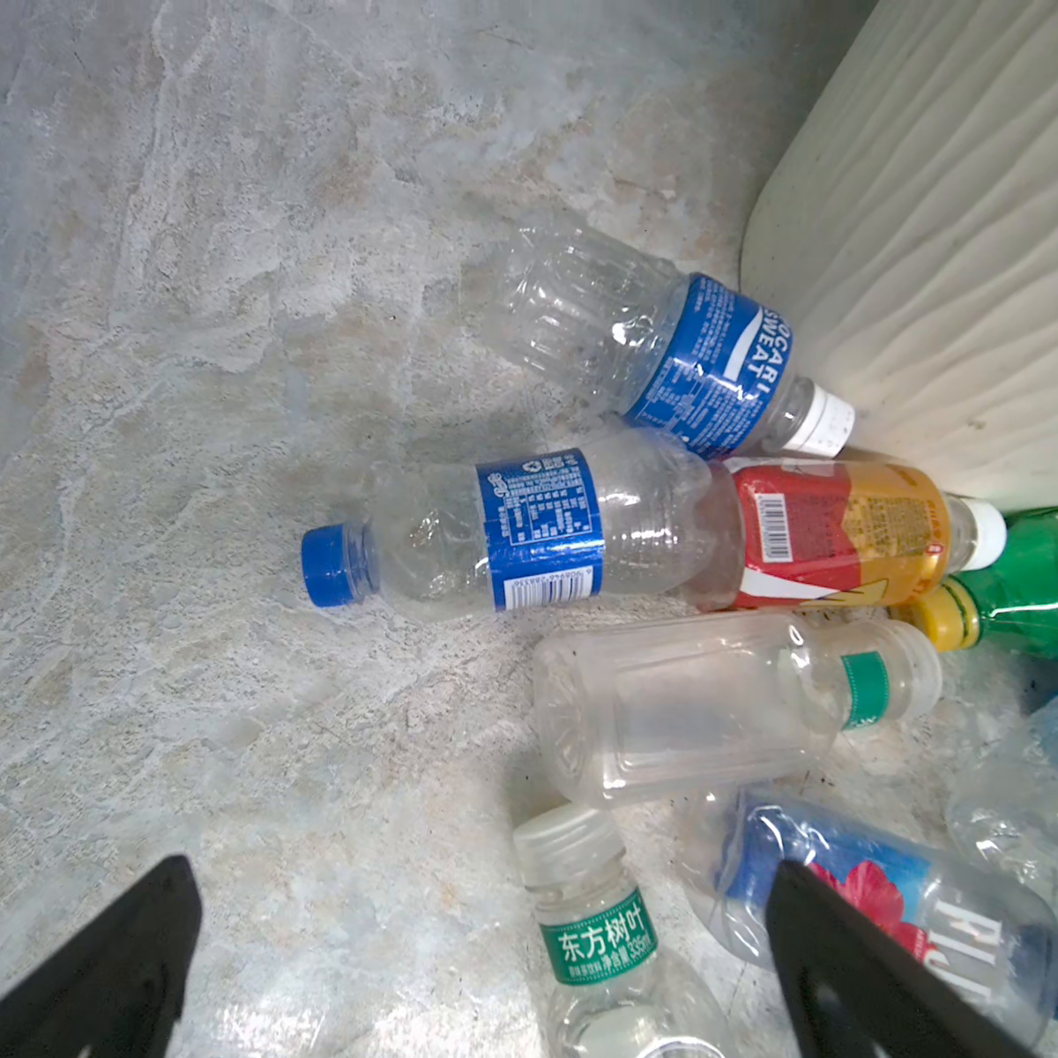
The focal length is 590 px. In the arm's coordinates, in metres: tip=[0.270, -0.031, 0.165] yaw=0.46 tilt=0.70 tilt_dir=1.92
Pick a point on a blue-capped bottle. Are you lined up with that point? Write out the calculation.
Blue-capped bottle: pixel (527, 532)
Where the gripper would land if lowered straight down: (439, 767)
Gap right in the picture ≈ 0.029 m
Gap up in the picture ≈ 0.081 m
Picture right, in the arm's axes = (cos(yaw), sin(yaw)) = (cos(0.46), sin(0.46)) = (0.896, 0.444)
Picture up, in the arm's axes = (-sin(yaw), cos(yaw)) = (-0.444, 0.896)
Move = gap right × picture right + gap up × picture up = 0.029 × (0.896, 0.444) + 0.081 × (-0.444, 0.896) = (-0.010, 0.085) m
Goal = tip + move = (0.270, -0.031) + (-0.010, 0.085) = (0.260, 0.054) m
Distance to move = √((-0.010)² + 0.085²) = 0.086 m
Lined up (within 0.02 m)? 0.086 ≥ 0.02, so no
